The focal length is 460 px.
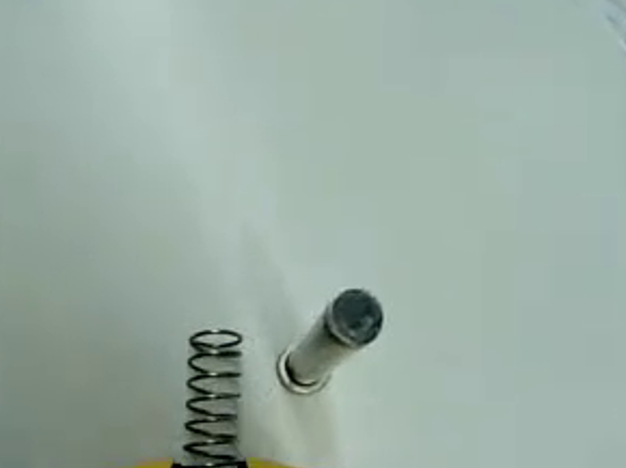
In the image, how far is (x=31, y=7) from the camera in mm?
196

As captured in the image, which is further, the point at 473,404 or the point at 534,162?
the point at 534,162

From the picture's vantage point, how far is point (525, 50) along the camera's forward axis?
9.58 inches

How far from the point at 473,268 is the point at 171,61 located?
15.4cm

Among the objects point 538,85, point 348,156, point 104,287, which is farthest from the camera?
point 538,85

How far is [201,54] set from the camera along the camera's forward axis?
0.192 metres

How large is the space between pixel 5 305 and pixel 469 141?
19.9 cm

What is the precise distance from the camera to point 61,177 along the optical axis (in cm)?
15.2

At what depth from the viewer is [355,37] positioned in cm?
21.4

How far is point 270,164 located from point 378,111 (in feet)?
0.189

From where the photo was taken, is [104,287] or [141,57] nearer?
[104,287]

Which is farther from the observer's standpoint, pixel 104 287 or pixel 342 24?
pixel 342 24

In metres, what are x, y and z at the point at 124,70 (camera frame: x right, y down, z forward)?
(-0.081, -0.075, 0.181)

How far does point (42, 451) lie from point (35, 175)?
0.339ft

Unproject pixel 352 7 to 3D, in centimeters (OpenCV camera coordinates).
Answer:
(2.7, -12.3, 22.7)

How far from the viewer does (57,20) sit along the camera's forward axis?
19.3 centimetres

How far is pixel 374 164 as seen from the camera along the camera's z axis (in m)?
0.178

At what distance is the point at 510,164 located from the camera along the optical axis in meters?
0.194

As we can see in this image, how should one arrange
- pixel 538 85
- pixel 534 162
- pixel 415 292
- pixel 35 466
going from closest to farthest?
1. pixel 35 466
2. pixel 415 292
3. pixel 534 162
4. pixel 538 85

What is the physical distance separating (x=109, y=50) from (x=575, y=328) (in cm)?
23.9

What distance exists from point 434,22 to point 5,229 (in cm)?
24.0

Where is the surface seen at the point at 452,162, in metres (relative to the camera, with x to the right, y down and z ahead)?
(0.060, -0.030, 0.187)

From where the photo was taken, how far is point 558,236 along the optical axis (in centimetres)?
18.2
